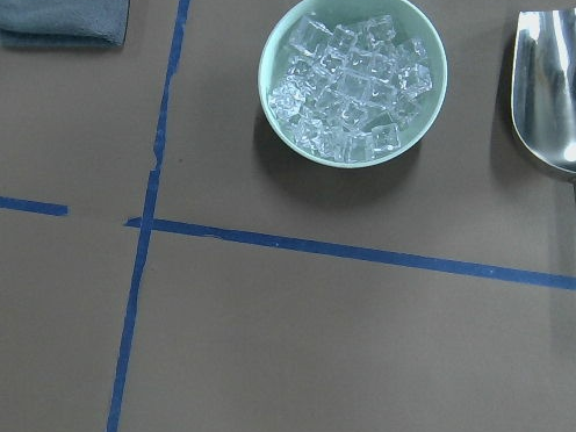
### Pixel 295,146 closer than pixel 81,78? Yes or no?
Yes.

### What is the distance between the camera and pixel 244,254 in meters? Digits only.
0.444

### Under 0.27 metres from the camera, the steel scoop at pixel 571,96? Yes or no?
No.

